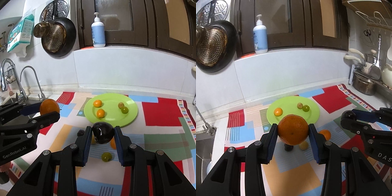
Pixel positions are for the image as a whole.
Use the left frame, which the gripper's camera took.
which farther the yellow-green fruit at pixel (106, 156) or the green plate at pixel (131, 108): green plate
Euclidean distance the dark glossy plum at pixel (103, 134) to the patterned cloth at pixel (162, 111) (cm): 36.3
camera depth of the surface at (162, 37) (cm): 31.0
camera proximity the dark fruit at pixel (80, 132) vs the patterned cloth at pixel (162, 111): dark fruit
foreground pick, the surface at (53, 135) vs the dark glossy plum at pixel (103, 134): dark glossy plum at pixel (103, 134)
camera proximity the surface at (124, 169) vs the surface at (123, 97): surface at (124, 169)
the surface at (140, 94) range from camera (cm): 43.1
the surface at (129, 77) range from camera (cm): 42.0
